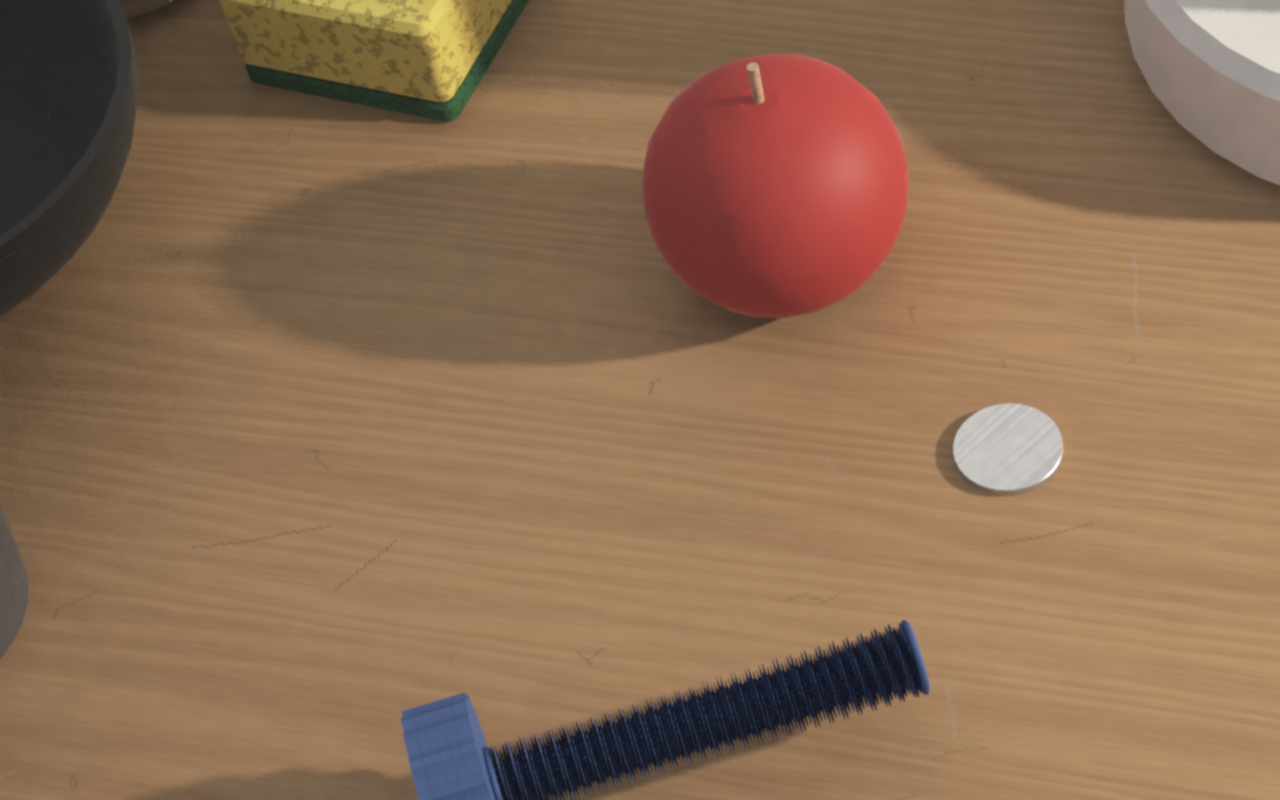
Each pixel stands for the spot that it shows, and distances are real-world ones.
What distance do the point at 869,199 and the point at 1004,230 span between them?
0.172ft

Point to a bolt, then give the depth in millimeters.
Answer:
[661, 734], 535 millimeters

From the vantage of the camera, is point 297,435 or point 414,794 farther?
point 297,435

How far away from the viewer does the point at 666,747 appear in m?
0.537

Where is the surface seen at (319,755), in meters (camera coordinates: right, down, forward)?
(-0.067, 0.074, 0.574)

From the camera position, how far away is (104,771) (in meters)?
0.581

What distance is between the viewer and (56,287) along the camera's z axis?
0.672 meters

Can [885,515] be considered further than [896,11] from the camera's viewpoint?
No

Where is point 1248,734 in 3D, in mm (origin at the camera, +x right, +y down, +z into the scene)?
(120, 66, 541)

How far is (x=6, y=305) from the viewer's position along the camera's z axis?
0.638 metres

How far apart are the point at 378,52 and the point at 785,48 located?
0.101 metres

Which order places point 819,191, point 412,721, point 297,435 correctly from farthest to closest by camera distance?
point 297,435 → point 819,191 → point 412,721

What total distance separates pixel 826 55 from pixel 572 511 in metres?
0.146

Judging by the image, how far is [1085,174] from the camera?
63.9cm

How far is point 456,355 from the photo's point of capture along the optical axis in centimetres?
63.7

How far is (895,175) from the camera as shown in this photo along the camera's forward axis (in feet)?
1.969

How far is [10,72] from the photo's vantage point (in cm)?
70.3
